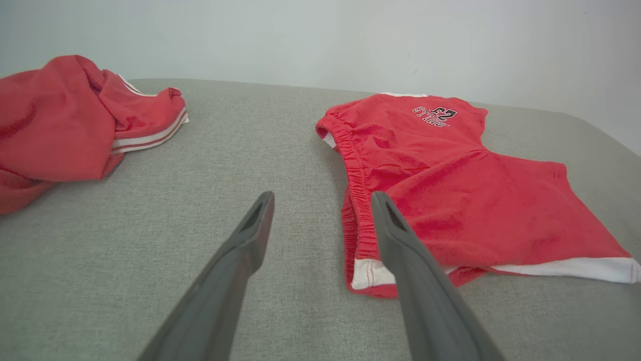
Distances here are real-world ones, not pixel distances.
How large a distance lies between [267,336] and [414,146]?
0.240 meters

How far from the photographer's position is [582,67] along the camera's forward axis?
62.9 centimetres

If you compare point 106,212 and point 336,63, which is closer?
point 106,212

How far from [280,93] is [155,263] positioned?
0.290 metres

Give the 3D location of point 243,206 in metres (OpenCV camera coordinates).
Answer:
(-0.065, 0.029, 0.211)

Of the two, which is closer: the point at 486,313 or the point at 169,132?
the point at 486,313

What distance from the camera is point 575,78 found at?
0.650 metres

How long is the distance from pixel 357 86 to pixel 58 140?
545 mm

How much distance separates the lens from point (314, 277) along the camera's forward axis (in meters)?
0.180

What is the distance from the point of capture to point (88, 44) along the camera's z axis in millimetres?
477

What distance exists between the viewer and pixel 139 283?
163mm

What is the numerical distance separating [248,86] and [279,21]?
191mm

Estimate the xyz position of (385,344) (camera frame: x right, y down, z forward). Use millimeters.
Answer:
(43, 112, 156)

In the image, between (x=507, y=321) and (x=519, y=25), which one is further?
(x=519, y=25)

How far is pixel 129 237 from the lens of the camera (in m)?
0.183

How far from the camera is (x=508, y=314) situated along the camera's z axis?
0.179 metres

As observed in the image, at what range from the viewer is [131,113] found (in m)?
0.233

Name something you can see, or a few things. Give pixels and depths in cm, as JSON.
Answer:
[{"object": "red garment", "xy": [65, 130], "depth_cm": 19.7}]
